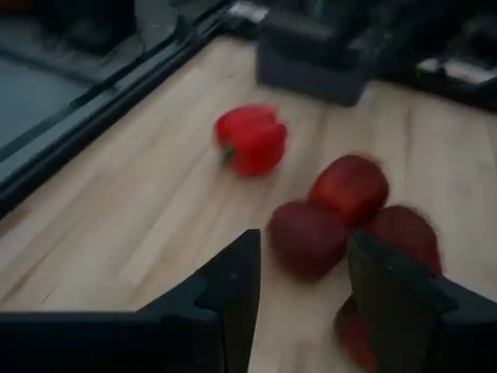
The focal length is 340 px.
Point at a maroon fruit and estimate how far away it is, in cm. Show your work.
Pixel: (301, 238)
Edge pixels: (268, 225), (342, 256)
Apparent span = sqrt((342 - 268)**2 + (256 - 225)**2) = 80 px
Physical span ~ 7.3 cm
Depth = focal length * physical span / apparent span = 340 * 7.3 / 80 = 31.0 cm
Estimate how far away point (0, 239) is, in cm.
30.6
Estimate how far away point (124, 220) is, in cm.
34.1
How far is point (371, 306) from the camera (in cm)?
8.8
